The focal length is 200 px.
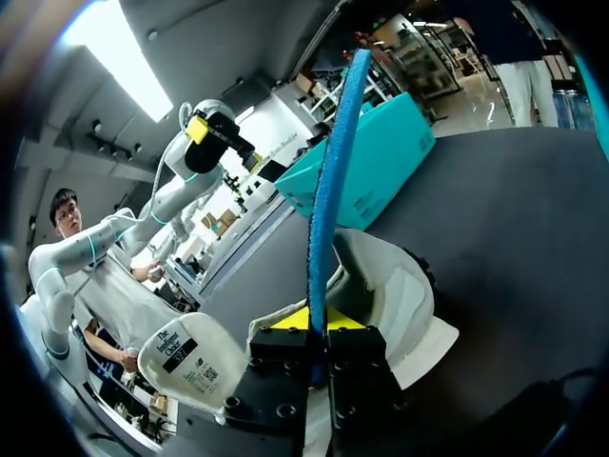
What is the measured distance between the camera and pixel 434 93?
3.46 metres

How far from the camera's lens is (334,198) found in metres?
0.07

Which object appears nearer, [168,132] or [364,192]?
[364,192]

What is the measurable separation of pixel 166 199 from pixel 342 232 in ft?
1.80

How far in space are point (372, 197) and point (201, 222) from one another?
14.837ft

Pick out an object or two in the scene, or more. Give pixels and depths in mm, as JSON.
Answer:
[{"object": "insole", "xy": [332, 182], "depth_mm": 68}, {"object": "shoe", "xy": [392, 296], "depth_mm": 113}]

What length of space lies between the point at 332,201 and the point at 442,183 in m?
0.29

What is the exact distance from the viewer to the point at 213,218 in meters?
3.99

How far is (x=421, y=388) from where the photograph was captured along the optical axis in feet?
0.36

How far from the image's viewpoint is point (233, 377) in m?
0.11

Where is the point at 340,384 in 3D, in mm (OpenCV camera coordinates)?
(7, 53, 56)

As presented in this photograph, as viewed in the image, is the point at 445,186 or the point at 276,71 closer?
the point at 445,186

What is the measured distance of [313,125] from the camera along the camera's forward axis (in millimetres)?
4476

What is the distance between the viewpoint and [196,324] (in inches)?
4.40

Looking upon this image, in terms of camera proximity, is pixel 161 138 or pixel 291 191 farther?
pixel 161 138

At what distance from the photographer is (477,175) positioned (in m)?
0.22

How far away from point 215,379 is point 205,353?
2.3 centimetres

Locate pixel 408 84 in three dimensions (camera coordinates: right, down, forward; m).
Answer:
(1.458, -2.460, 2.354)
